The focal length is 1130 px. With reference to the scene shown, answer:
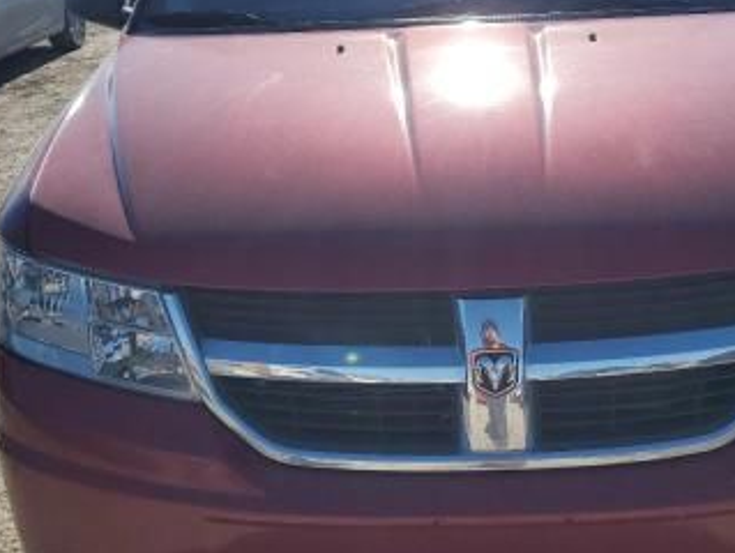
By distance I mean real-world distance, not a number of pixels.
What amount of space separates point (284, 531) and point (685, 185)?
33.6 inches

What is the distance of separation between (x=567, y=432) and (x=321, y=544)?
0.42 meters

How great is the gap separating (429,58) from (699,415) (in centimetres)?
102

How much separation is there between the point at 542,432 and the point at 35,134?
20.8ft

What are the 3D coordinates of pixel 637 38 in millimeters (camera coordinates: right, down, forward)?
(613, -542, 2526)

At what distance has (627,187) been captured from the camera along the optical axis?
6.03 feet

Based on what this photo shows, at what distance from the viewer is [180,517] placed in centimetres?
183

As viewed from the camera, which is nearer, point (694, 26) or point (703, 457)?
point (703, 457)

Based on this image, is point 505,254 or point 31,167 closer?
point 505,254

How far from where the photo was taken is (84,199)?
6.65 feet

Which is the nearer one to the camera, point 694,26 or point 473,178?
point 473,178

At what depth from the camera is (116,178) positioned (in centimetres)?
207

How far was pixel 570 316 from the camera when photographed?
1.77m

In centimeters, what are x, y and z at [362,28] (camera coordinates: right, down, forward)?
(-1, -59, 268)

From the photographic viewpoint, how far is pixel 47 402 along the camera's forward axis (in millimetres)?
1940

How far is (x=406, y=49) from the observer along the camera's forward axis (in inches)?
98.1

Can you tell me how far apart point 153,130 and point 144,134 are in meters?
0.02

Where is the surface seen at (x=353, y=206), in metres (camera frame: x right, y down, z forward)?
(-0.02, -0.12, 1.86)

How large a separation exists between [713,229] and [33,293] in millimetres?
1161

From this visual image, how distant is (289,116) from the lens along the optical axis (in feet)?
7.19

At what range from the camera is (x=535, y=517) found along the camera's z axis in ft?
5.68
